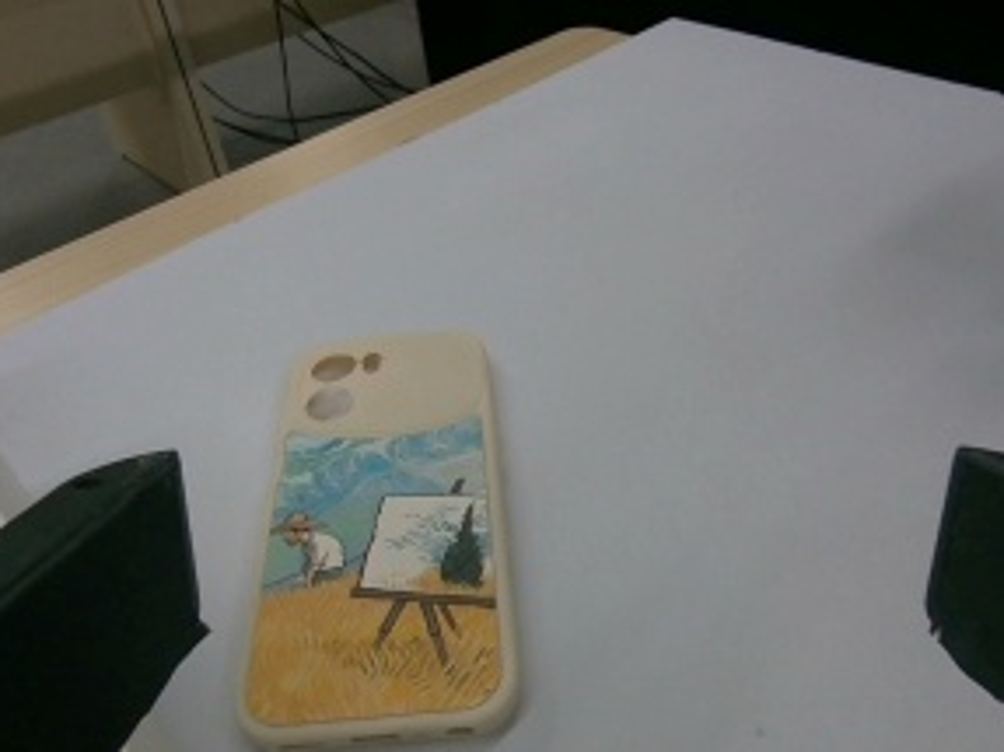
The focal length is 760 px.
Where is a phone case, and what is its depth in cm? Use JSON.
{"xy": [379, 662], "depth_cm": 21.6}
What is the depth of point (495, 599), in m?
0.231
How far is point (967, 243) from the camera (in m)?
0.370
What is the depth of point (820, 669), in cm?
21.8
